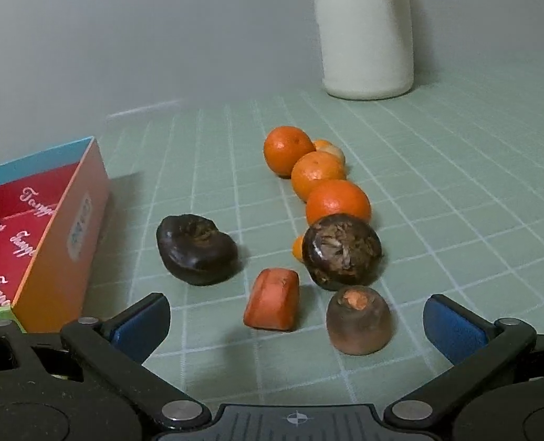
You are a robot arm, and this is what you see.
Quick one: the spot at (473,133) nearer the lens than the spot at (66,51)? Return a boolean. true
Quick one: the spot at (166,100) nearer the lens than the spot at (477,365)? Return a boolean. false
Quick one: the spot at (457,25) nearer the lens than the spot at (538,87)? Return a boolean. false
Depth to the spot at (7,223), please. 13.7 in
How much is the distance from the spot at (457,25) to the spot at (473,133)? 13.1 in
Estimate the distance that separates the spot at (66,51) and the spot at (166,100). 7.7 in
